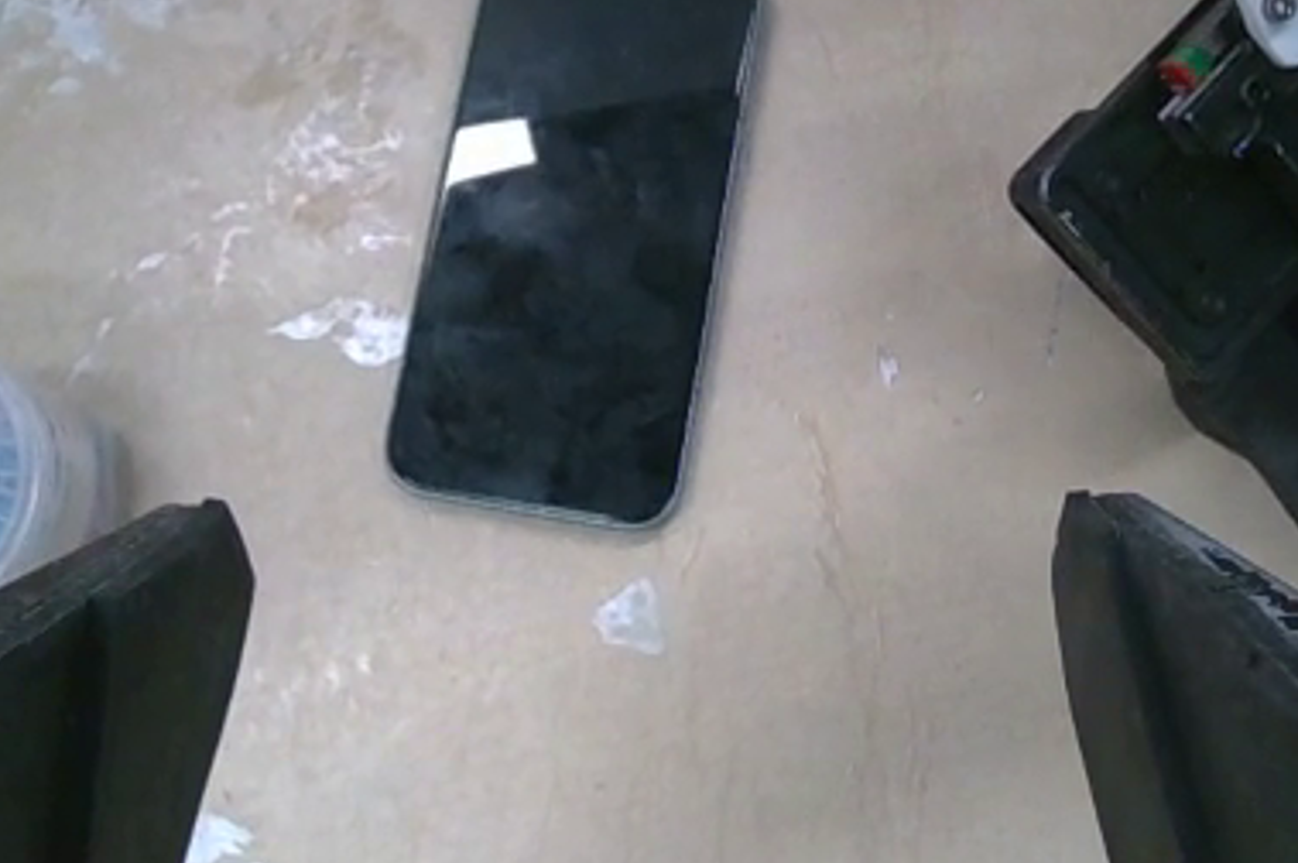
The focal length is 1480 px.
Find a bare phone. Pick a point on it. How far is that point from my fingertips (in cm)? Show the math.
Where the fingertips would meet: at (653, 530), depth ≈ 14.8 cm
Bare phone: at (594, 145), depth ≈ 36.1 cm
Ahead = object depth - fingertip depth = 36.1 - 14.8 = 21.3 cm
Right of the fingertips ≈ -2.6 cm
Down from the fingertips ≈ -5.8 cm
Straight-line distance = √(ahead² + right² + down²) = √(21.3² + (-2.6)² + (-5.8)²) = 22.2 cm
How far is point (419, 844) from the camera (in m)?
0.329
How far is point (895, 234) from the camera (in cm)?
36.6
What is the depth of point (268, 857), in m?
0.328
